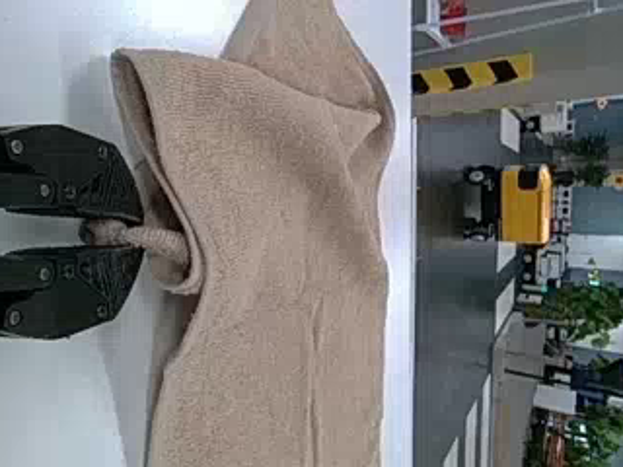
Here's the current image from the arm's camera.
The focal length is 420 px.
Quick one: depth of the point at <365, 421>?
I'd estimate 46 centimetres.

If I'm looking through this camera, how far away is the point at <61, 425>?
20 centimetres from the camera.

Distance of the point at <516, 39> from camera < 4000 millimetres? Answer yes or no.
yes

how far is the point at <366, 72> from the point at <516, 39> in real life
181 centimetres or so.

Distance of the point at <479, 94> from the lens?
Depth: 217 centimetres.

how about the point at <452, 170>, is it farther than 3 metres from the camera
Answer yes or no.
yes

